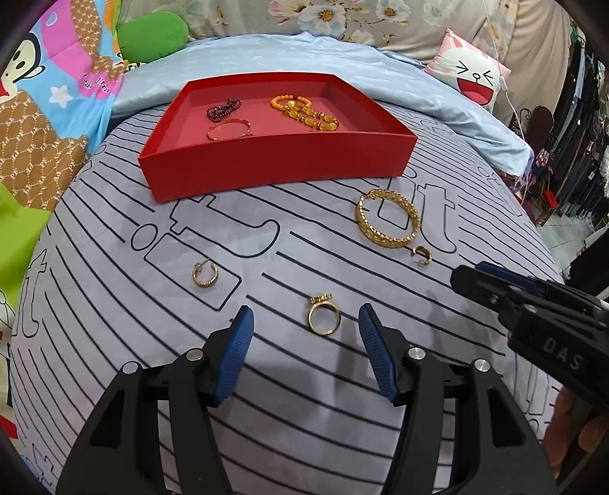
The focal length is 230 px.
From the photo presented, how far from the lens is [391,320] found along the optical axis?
0.14 metres

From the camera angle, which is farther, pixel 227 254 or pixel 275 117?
pixel 275 117

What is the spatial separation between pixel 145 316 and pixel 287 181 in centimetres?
15.5

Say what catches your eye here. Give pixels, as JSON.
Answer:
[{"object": "gold ring", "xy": [324, 319]}]

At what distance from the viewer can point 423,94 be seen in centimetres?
40.3

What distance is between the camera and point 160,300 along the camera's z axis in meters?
0.13

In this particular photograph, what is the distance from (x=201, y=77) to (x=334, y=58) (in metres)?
0.40

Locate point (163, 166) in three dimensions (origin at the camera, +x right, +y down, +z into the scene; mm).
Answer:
(-107, -61, 146)

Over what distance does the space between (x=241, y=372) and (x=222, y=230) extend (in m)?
0.10

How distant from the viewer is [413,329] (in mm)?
136

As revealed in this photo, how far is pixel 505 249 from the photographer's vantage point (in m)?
0.19

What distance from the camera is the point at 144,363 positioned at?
0.10 m

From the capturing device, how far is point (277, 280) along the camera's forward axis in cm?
14.8

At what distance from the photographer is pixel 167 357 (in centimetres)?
11.0

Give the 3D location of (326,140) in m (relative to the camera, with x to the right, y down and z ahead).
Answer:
(0.017, -0.084, 0.169)

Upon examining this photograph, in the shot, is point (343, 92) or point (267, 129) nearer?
point (267, 129)

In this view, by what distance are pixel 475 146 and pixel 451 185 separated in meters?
0.35

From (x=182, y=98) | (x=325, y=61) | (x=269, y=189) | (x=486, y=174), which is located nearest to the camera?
(x=269, y=189)
